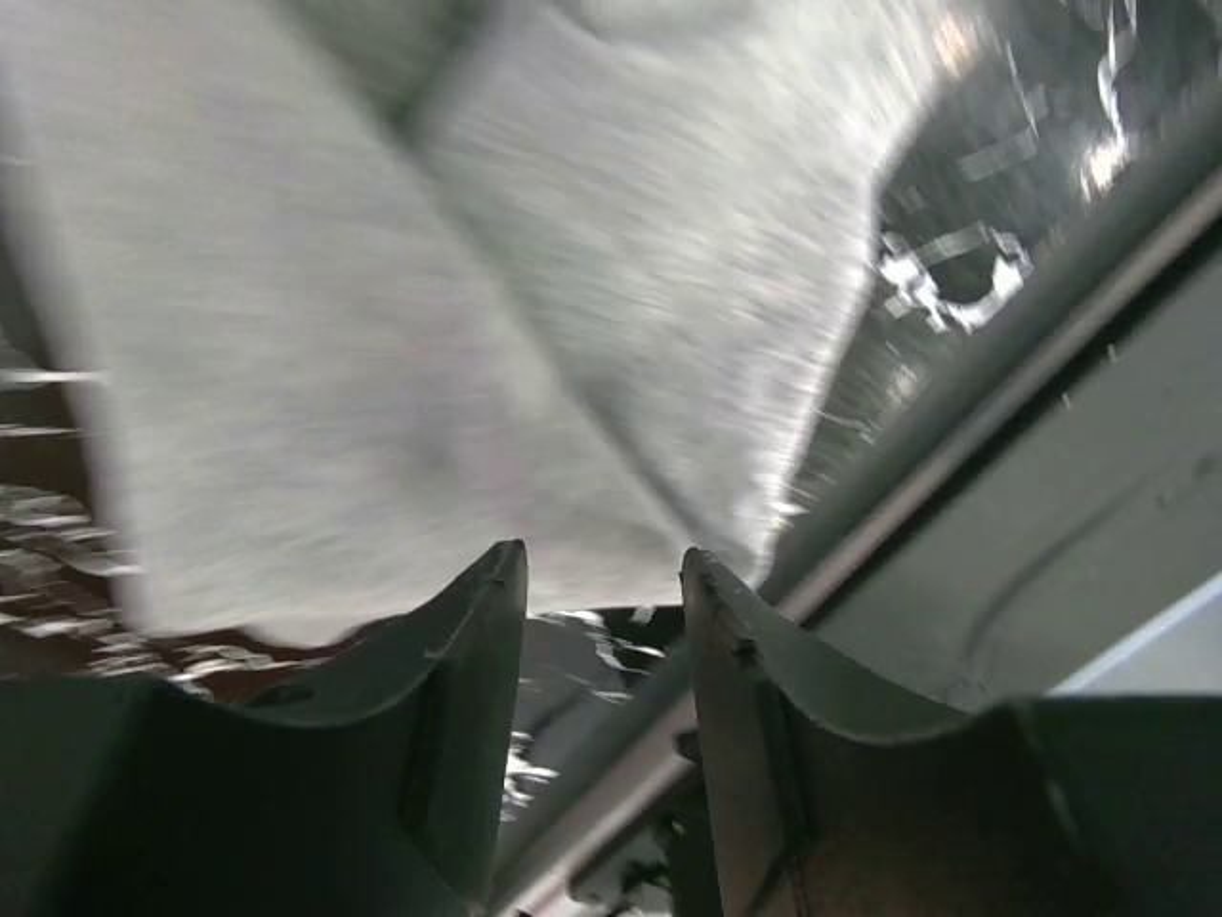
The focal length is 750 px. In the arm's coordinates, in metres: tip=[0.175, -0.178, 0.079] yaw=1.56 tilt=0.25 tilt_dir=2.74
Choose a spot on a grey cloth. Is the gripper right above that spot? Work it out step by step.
Grey cloth: at (554, 323)
Spot straight below the gripper: (587, 423)
Gap right in the image ≈ -0.007 m
Gap up in the image ≈ 0.025 m
Image right, in the arm's axes = (cos(yaw), sin(yaw)) = (cos(1.56), sin(1.56)) = (0.011, 1.000)
Image up, in the arm's axes = (-sin(yaw), cos(yaw)) = (-1.000, 0.011)
Move = gap right · image right + gap up · image up = -0.007 · (0.011, 1.000) + 0.025 · (-1.000, 0.011) = (-0.025, -0.007) m
Target = tip + move = (0.175, -0.178) + (-0.025, -0.007) = (0.150, -0.185) m
Distance to move = √((-0.025)² + (-0.007)²) = 0.026 m
Lined up (within 0.02 m)? 0.026 ≥ 0.02, so no
